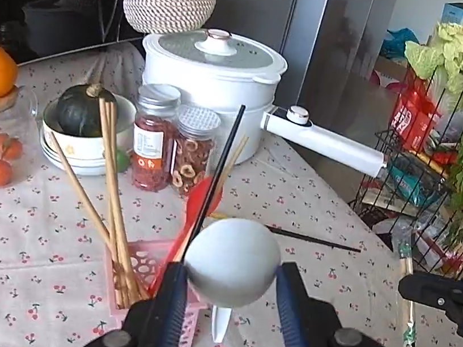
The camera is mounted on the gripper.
Moving the squash the greatest distance sideways to touch a side border, which border, right or left, would it touch?
right

Of the two sideways gaps around the squash, is the gap to the left border the larger one?
no

